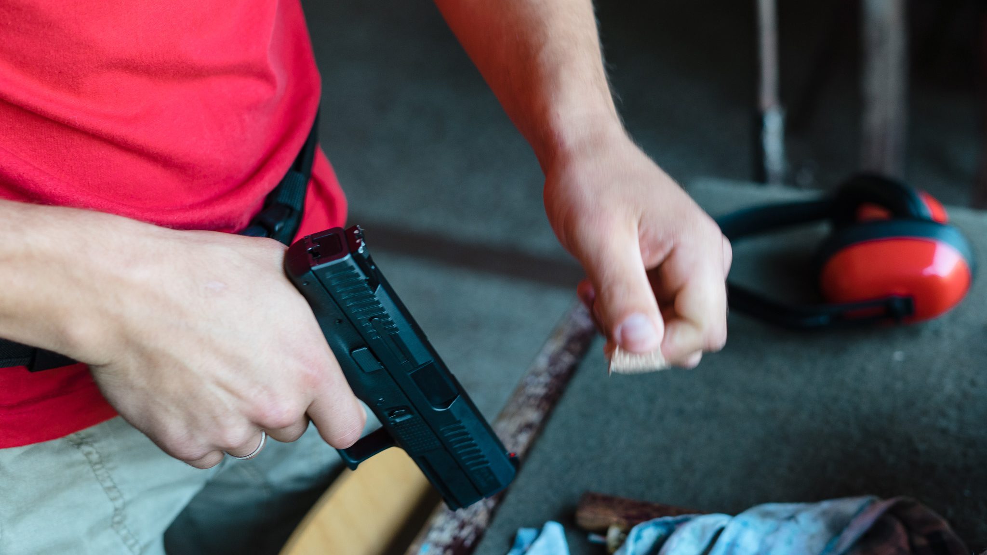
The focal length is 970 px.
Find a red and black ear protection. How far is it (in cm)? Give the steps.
Location: (865, 255)
Endpoints: (730, 239), (971, 255)
Apparent span = sqrt((971 - 730)^2 + (255 - 239)^2) = 242 px
True span: about 17.4 cm
Distance from the camera = focal length * true span / apparent span = 970 * 17.4 / 242 = 69.7 cm
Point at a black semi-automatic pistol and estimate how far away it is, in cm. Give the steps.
Location: (397, 370)
Endpoints: (306, 236), (482, 497)
Apparent span = sqrt((482 - 306)^2 + (497 - 236)^2) = 315 px
True span: about 15.6 cm
Distance from the camera = focal length * true span / apparent span = 970 * 15.6 / 315 = 48.0 cm
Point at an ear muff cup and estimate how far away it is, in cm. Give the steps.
Location: (897, 265)
Endpoints: (816, 261), (974, 269)
Apparent span = sqrt((974 - 816)^2 + (269 - 261)^2) = 158 px
True span: about 11.2 cm
Distance from the camera = focal length * true span / apparent span = 970 * 11.2 / 158 = 68.8 cm
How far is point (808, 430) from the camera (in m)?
0.647
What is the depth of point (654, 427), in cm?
66.6
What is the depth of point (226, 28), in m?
0.484
